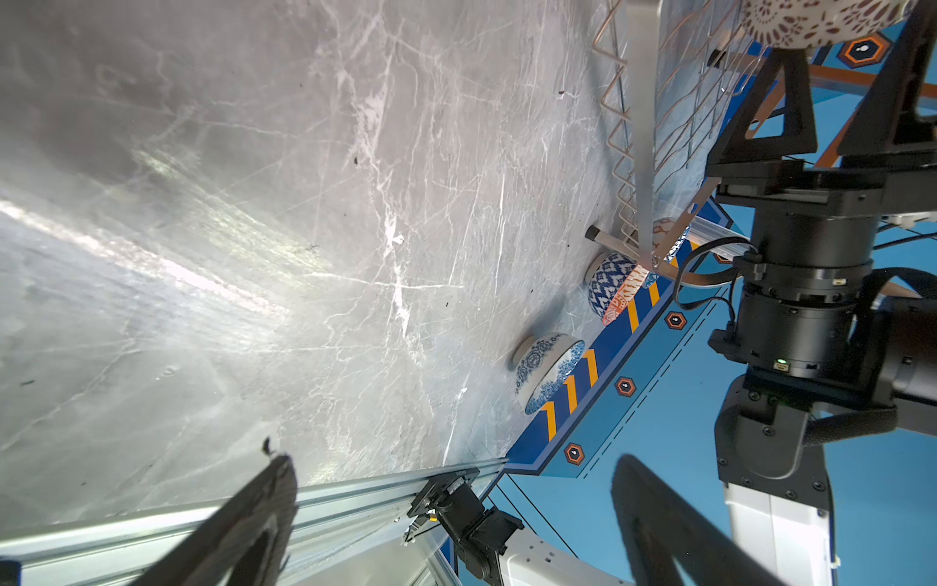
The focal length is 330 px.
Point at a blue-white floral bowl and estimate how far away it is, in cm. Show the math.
Pixel: (548, 357)
Endpoints: (518, 400), (562, 333)
Size in pixels = √((562 − 518)² + (400 − 333)²) = 80 px
True size ≈ 9.7 cm
Depth = focal length × true size / size in pixels = 330 × 9.7 / 80 = 40.0 cm
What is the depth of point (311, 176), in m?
0.15
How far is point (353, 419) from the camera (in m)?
0.27
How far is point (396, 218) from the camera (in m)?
0.19
